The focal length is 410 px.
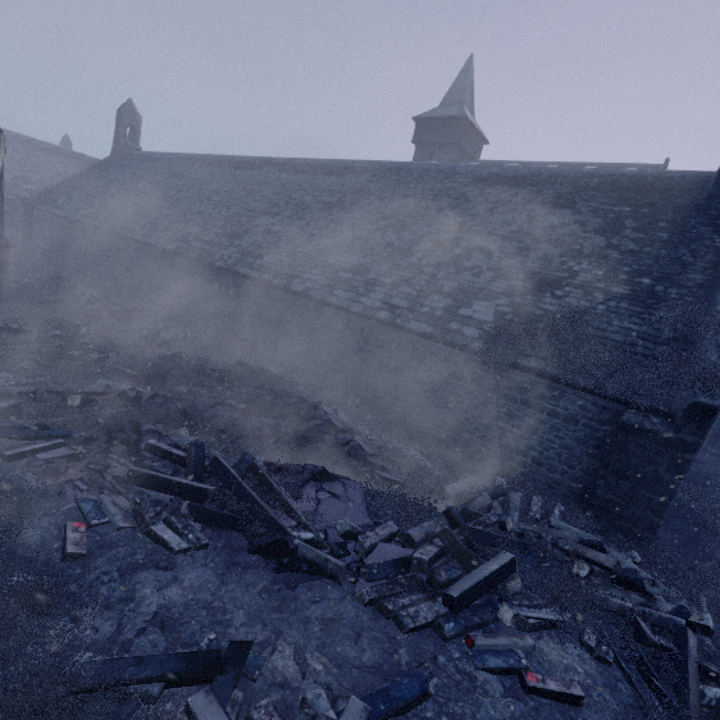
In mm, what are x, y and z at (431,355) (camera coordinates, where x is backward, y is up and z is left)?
(-11031, 108, -1888)

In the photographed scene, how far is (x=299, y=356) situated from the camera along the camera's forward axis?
558 inches

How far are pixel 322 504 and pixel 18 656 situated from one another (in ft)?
13.4

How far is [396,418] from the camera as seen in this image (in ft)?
38.6

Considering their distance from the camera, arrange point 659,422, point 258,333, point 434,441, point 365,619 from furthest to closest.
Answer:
point 258,333 → point 434,441 → point 659,422 → point 365,619

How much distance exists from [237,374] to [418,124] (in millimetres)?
27528

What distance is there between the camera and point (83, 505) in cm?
555

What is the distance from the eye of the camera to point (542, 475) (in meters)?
9.33

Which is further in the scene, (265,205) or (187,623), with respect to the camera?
(265,205)

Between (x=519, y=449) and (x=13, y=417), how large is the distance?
10400 millimetres

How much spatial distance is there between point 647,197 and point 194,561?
48.4ft

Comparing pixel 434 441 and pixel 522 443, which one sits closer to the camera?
pixel 522 443

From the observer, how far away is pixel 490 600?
558 cm

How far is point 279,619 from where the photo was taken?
15.1 ft

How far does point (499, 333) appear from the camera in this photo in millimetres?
9531

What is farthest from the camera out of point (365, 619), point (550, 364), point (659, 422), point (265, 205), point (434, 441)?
point (265, 205)

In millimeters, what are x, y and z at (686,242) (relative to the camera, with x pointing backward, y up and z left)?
(-10719, 2973, -8295)

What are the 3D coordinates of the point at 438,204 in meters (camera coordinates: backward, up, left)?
(-15.47, 5.75, -2.89)

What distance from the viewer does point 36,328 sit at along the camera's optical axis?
457 inches

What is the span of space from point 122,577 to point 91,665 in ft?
4.27

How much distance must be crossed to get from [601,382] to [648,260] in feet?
14.5

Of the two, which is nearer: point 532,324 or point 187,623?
point 187,623

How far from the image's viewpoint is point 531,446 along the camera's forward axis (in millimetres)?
9483
